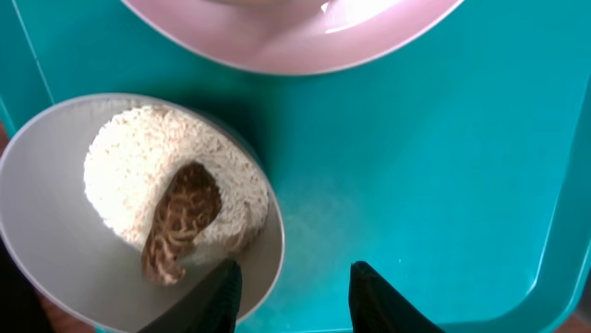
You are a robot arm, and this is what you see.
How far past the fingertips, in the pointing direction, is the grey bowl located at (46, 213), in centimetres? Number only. 4.3
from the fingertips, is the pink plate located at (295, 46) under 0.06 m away No
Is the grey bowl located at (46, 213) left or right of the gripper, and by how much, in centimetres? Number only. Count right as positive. -11.5
